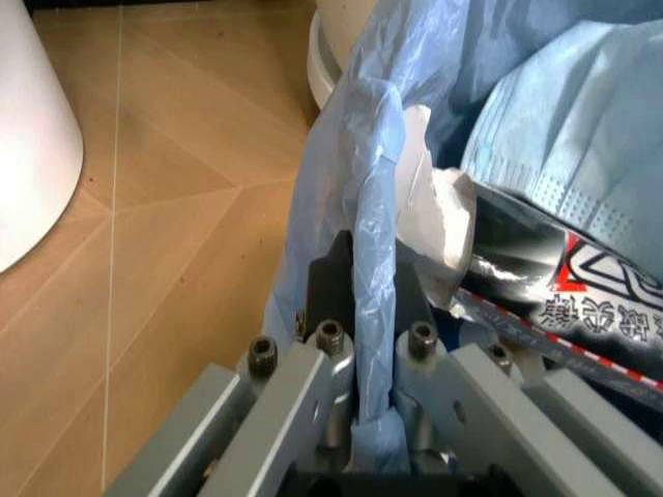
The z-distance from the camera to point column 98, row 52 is 67.5 centimetres.
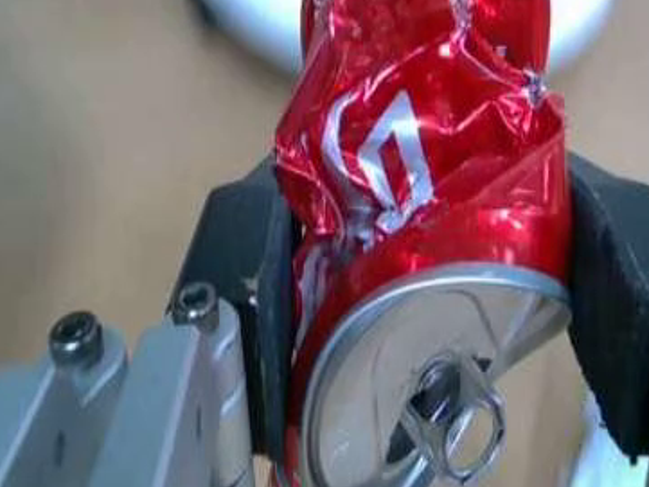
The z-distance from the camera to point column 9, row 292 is 43.7 centimetres.
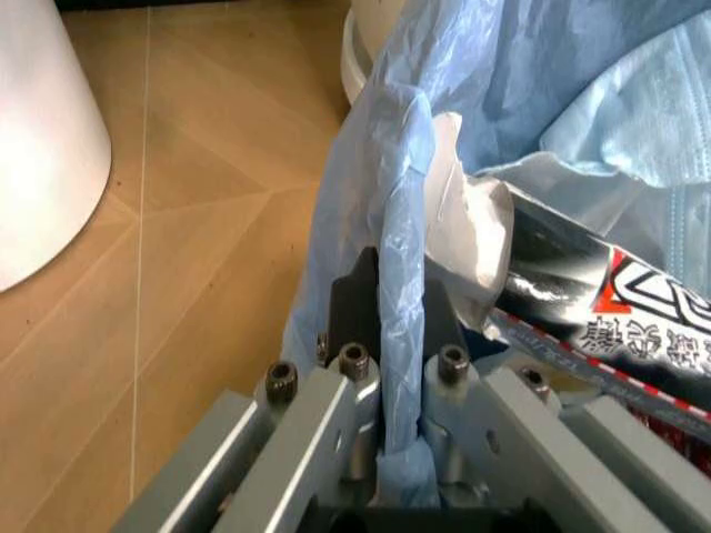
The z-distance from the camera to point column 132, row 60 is 69.2 centimetres.
